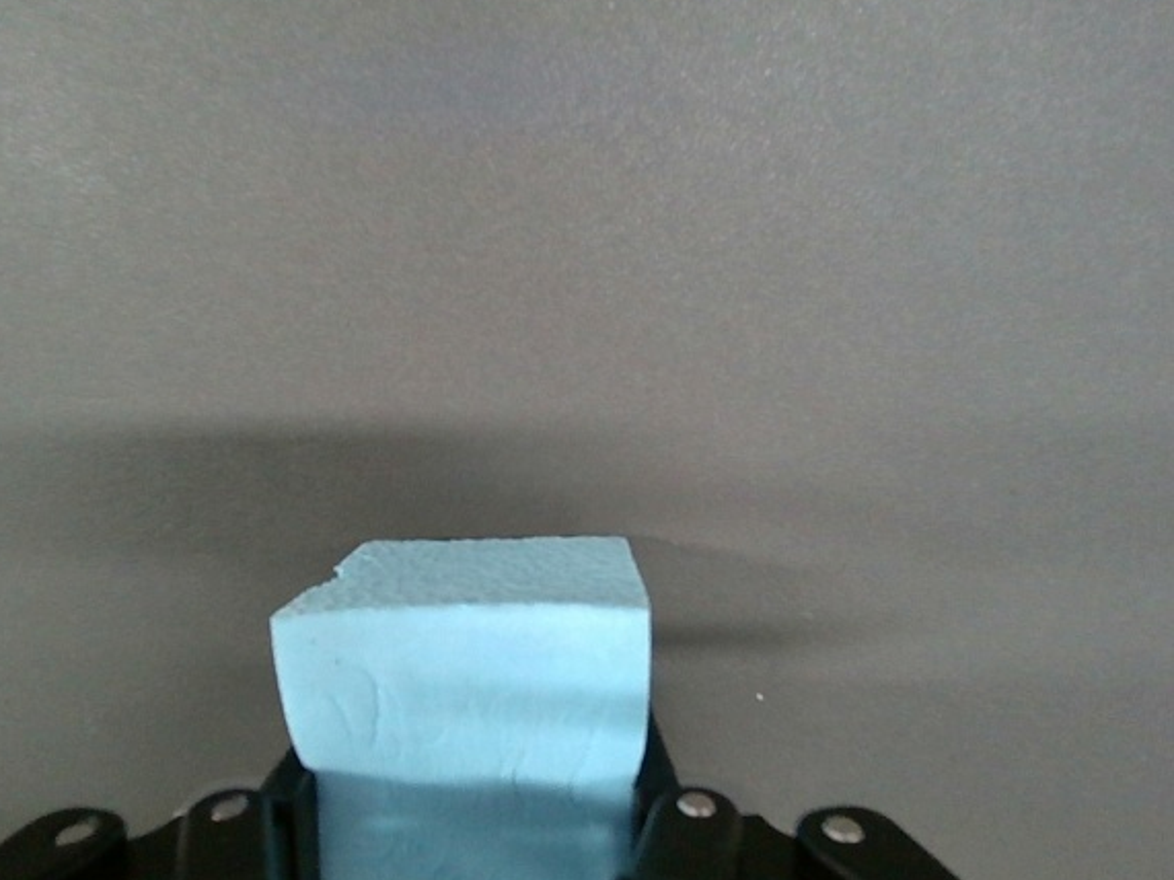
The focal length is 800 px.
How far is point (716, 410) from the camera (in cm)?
17.3
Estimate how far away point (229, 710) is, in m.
0.19
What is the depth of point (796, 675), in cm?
18.5
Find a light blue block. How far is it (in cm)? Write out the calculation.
Pixel: (463, 679)
Opposite edges: (297, 747), (642, 747)
Size in pixels = 642 - 297 = 345 px
Actual size ≈ 5.4 cm
Depth = focal length · actual size / size in pixels = 800 · 5.4 / 345 = 12.5 cm
